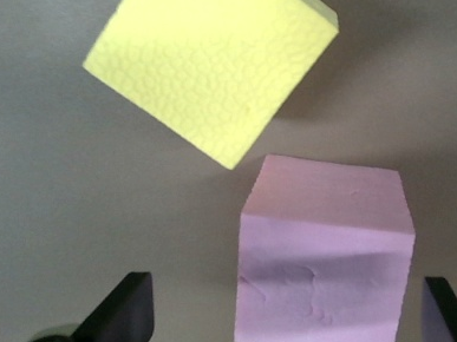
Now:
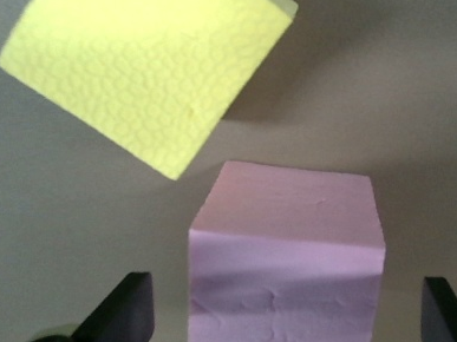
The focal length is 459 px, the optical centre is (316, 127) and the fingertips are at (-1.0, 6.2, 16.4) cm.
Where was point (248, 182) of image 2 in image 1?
[288, 173]
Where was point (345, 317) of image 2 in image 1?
[377, 296]
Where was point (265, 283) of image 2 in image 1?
[306, 264]
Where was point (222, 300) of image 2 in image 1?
[268, 277]
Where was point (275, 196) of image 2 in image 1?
[314, 187]
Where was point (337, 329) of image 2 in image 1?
[369, 307]
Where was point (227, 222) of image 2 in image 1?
[273, 208]
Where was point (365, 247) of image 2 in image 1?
[396, 233]
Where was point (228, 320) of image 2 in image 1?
[272, 296]
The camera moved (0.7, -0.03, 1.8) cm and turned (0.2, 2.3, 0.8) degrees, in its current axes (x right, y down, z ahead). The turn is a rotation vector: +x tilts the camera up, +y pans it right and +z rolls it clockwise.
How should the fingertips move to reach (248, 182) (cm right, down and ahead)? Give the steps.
In image 1: (288, 173)
Lens distortion: small
Corrected for the turn = (288, 173) rotated by (-0.2, -2.3, -0.8) degrees = (270, 175)
Parallax in x = 270 - 248 = 22 px
Pixels from centre = 270 - 316 = -46 px
Depth = (focal length × move right - pixels from centre × move ahead) / parallax = (459 × 0.7 - (-46) × 1.8) / 22 = (321.3 - (-82.8)) / 22 = 404.1 / 22 = 18.4 cm
Right of the camera = (x - centre x) × depth / focal length = (248 - 316) × 18.4 / 459 = -2.7 cm
Down from the camera = (y - centre y) × depth / focal length = (182 - 127) × 18.4 / 459 = 2.2 cm
Offset = (right, down, depth) - fingertips = (-2.7, 2.2, 18.4) - (-1.0, 6.2, 16.4) = (-1.7, -4.0, 2.0) cm
Between the fingers? no
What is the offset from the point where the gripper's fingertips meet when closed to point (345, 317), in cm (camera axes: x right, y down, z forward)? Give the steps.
In image 1: (377, 296)
Lens distortion: small
Corrected for the turn = (377, 296) rotated by (-0.2, -2.3, -0.8) degrees = (361, 296)
Parallax in y = 296 - 317 = -21 px
Pixels from centre = 296 - 127 = 169 px
Depth = (focal length × move down - pixels from centre × move ahead) / parallax = (459 × (-0.03) - 169 × 1.8) / (-21) = (-13.77 - 304.2) / (-21) = -317.97 / (-21) = 15.1 cm
Right of the camera = (x - centre x) × depth / focal length = (345 - 316) × 15.1 / 459 = 1.0 cm
Down from the camera = (y - centre y) × depth / focal length = (317 - 127) × 15.1 / 459 = 6.3 cm
Offset = (right, down, depth) - fingertips = (1.0, 6.3, 15.1) - (-1.0, 6.2, 16.4) = (2.0, 0.1, -1.3) cm
Between the fingers? yes
